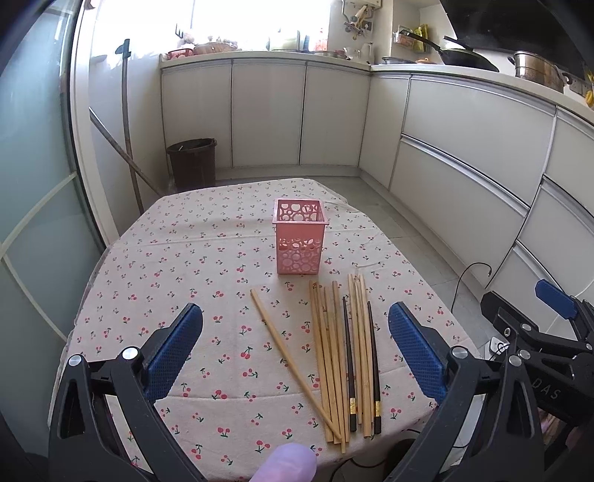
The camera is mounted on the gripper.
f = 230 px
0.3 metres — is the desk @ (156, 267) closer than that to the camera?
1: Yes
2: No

2

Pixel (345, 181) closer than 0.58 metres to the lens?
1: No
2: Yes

1

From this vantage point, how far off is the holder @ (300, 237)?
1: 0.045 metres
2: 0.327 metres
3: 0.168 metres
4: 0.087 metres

2

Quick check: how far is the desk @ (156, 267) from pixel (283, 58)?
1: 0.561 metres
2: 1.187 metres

2

